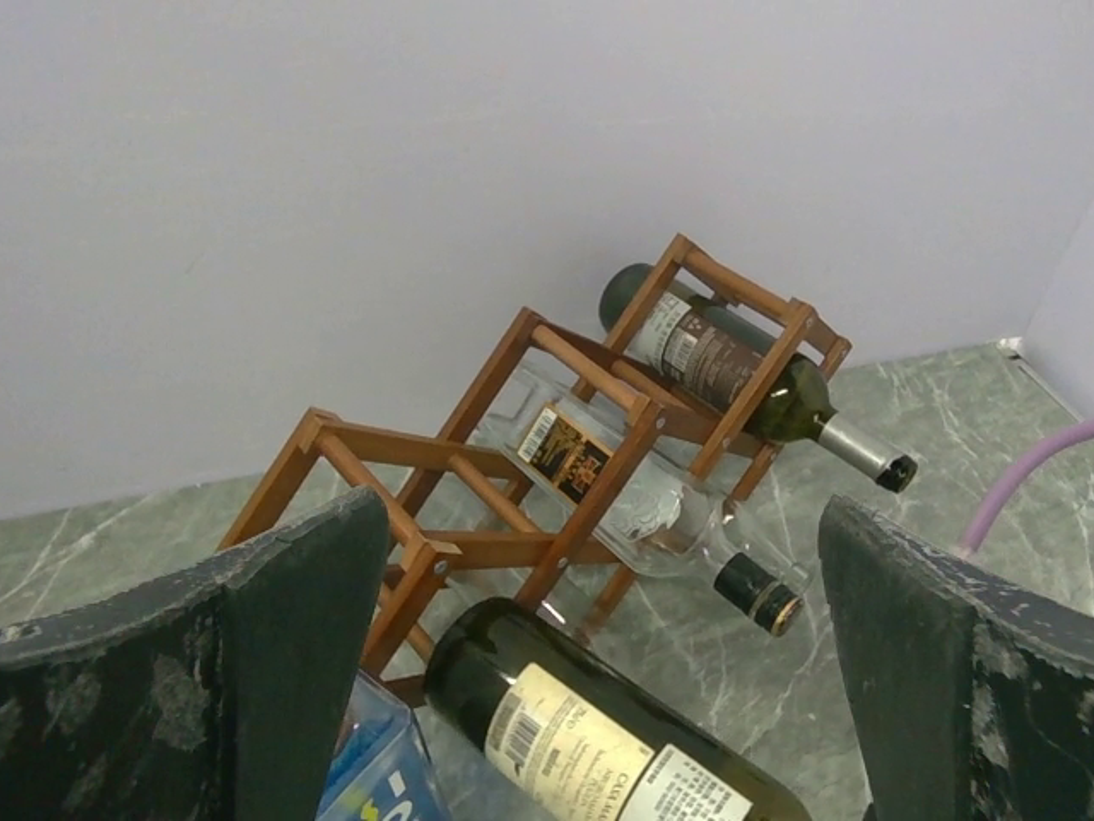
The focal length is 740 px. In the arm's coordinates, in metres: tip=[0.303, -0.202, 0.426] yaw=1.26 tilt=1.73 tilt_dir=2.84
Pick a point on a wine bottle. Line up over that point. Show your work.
Wine bottle: pixel (611, 760)
Spot straight below the gripper: below the image
Gap right in the image ≈ 0.013 m
Gap up in the image ≈ 0.046 m
Image right, in the arm's axes = (cos(yaw), sin(yaw)) = (cos(1.26), sin(1.26)) = (0.306, 0.952)
Image up, in the arm's axes = (-sin(yaw), cos(yaw)) = (-0.952, 0.306)
Move = gap right × image right + gap up × image up = 0.013 × (0.306, 0.952) + 0.046 × (-0.952, 0.306) = (-0.040, 0.026) m
Goal = tip + move = (0.303, -0.202) + (-0.040, 0.026) = (0.263, -0.176) m
Distance to move = √((-0.040)² + 0.026²) = 0.048 m
Lined up already (within 0.02 m)? 0.048 ≥ 0.02, so no
